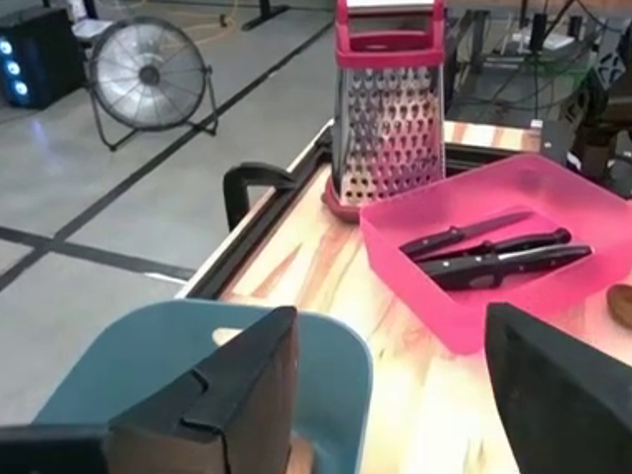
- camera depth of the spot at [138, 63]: 285.1 cm
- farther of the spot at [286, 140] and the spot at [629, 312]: the spot at [286, 140]
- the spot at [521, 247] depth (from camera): 57.7 cm
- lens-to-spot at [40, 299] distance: 192.5 cm
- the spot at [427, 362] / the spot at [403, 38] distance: 33.9 cm
